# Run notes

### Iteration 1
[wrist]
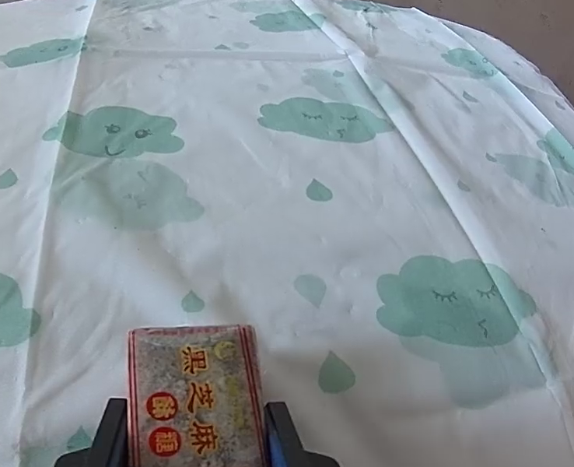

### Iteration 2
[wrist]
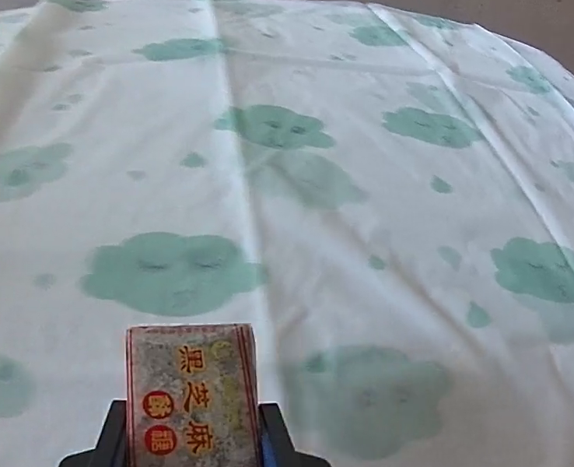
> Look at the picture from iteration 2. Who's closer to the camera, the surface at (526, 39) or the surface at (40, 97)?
The surface at (40, 97).
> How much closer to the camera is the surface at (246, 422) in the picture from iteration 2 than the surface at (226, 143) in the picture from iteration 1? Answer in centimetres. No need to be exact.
12 cm.
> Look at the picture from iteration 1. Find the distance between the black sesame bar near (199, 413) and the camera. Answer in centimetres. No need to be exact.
Around 10 cm.
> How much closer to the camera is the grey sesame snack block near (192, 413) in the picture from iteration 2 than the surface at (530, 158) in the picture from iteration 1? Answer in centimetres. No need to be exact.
17 cm.
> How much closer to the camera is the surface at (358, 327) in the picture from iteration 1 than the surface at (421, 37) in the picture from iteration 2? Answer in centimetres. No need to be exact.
27 cm.
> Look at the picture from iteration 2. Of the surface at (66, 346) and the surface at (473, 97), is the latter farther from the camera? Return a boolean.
True
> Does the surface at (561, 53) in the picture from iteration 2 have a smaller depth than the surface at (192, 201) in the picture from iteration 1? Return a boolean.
False
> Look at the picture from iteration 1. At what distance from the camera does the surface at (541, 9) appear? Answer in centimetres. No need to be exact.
Around 112 cm.
